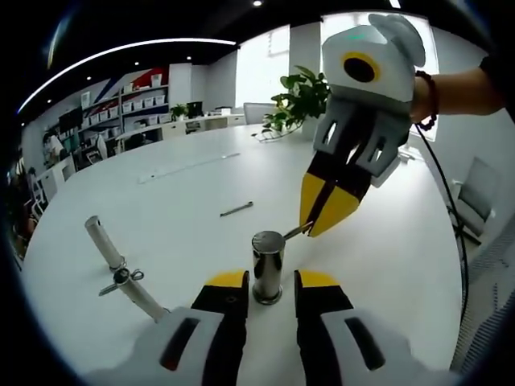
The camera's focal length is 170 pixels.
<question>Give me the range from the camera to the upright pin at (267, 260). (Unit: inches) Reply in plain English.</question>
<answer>Somewhere near 4 inches.</answer>
